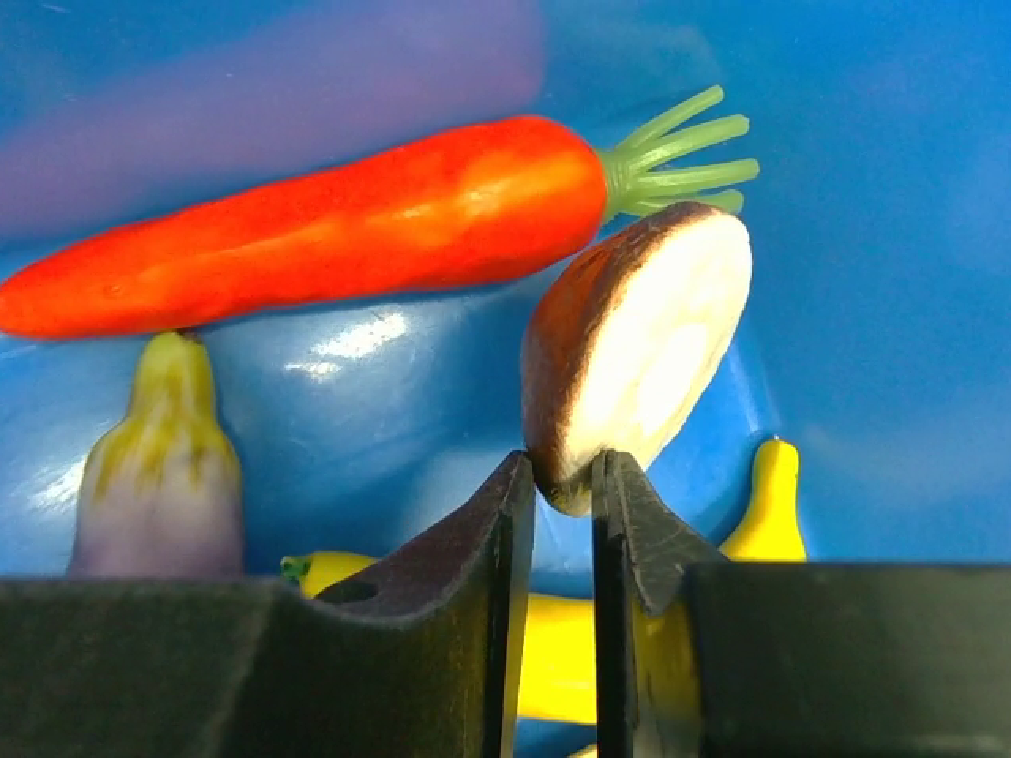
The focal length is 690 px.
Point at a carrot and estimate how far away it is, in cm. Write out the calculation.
Pixel: (451, 213)
Edge pixels: (351, 163), (384, 294)
Apparent size = √((384 - 351)² + (294 - 163)²) = 135 px
True size ≈ 3.2 cm
Distance = focal length × true size / apparent size = 690 × 3.2 / 135 = 16.4 cm
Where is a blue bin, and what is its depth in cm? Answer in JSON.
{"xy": [967, 359], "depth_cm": 18.6}
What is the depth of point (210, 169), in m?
0.141
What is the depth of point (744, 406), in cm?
24.6
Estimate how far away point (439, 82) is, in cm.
14.4
